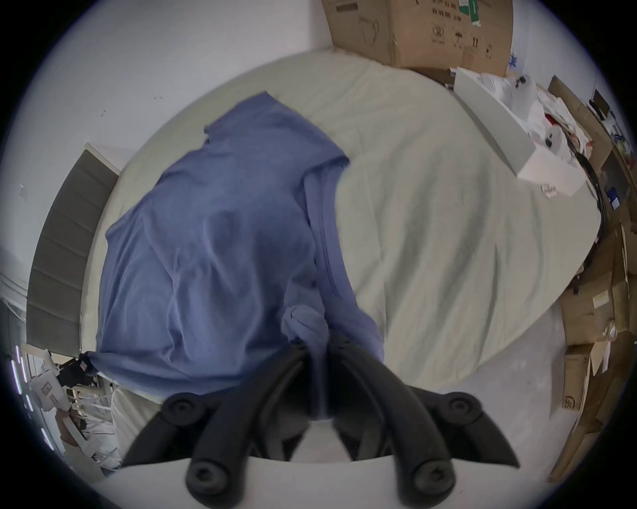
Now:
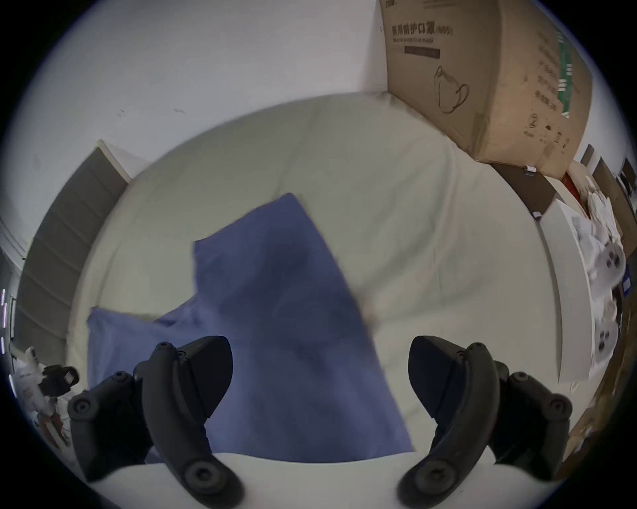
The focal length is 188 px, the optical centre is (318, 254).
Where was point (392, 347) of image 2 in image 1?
[323, 130]
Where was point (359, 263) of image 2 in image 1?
[301, 111]
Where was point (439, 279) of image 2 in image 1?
[350, 106]
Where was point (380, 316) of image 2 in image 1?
[314, 122]
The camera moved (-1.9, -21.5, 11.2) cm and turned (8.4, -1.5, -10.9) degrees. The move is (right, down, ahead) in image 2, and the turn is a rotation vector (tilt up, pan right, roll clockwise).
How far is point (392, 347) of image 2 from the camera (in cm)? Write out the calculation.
In image 1: (323, 130)
Lens distortion: too large to triangulate
Depth by eye ≈ 14.0 cm
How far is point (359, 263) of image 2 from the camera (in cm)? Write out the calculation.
In image 1: (301, 111)
Lens distortion: too large to triangulate
Depth by eye ≈ 18.4 cm
